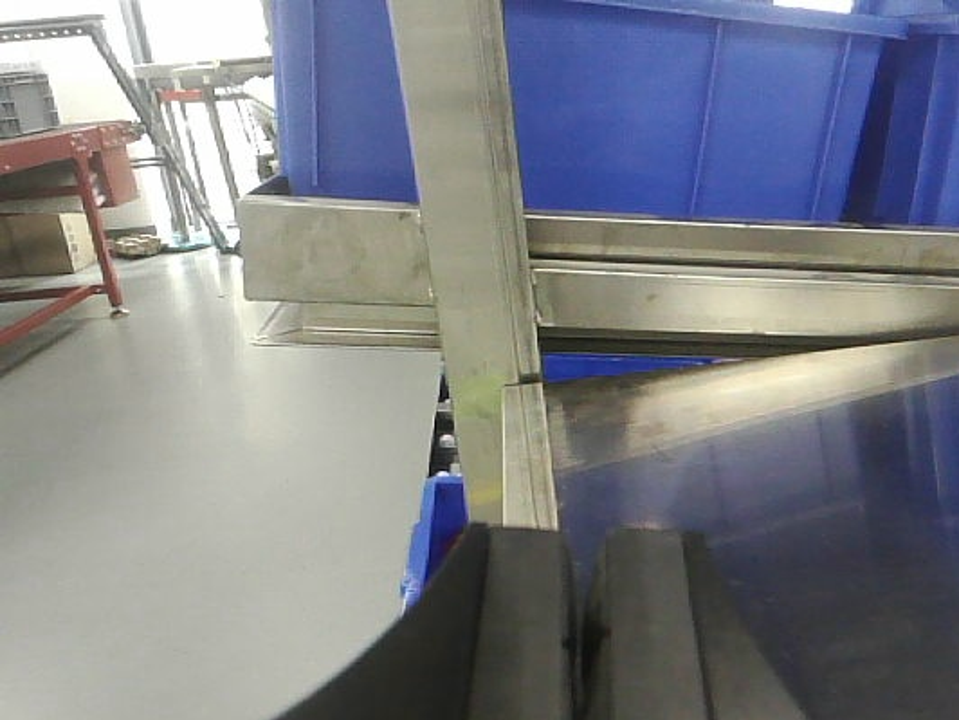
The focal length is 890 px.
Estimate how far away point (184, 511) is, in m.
1.96
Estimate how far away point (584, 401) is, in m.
0.55
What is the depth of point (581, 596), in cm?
10.3
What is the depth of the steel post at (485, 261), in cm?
54.8
